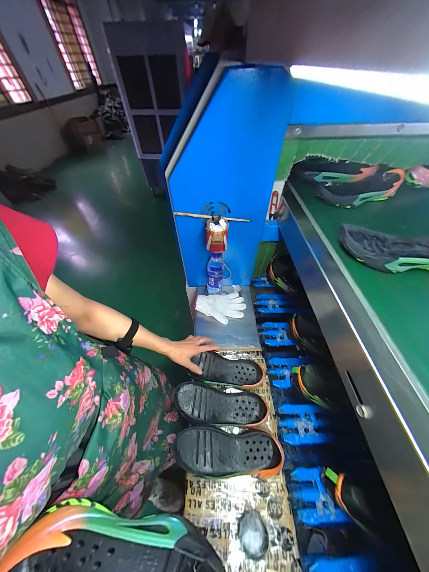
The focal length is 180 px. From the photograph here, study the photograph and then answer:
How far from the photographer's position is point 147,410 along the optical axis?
44.9 cm

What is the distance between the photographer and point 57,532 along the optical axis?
198 millimetres

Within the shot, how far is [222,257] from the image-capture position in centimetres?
64.9

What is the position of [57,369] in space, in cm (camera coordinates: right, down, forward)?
(-16.4, 8.7, 18.9)

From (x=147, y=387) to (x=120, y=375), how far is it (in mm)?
136

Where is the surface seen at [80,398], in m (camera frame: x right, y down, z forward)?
(-0.159, 0.133, 0.215)

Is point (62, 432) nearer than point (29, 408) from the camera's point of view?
No

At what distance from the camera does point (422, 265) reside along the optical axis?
341 millimetres

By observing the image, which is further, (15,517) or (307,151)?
(307,151)

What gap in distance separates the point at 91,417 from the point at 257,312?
0.82 m

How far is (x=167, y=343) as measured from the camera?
50.4 cm

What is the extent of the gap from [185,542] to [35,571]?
0.17m

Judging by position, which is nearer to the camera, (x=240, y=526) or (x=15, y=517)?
(x=15, y=517)

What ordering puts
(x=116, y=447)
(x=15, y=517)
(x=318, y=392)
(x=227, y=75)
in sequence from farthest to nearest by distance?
(x=318, y=392) > (x=227, y=75) > (x=116, y=447) > (x=15, y=517)

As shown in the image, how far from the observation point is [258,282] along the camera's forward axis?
86.6 centimetres

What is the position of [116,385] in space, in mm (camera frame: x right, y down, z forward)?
(-188, 192, 348)

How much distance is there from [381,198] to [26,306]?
2.552 feet

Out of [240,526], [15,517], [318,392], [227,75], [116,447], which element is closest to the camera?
[15,517]

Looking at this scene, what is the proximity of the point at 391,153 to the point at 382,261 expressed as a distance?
1.163 feet

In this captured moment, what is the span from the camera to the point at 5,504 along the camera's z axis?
148 millimetres

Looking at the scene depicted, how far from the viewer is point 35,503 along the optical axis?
0.583 ft

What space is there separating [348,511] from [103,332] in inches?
25.95

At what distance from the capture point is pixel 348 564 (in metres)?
0.39
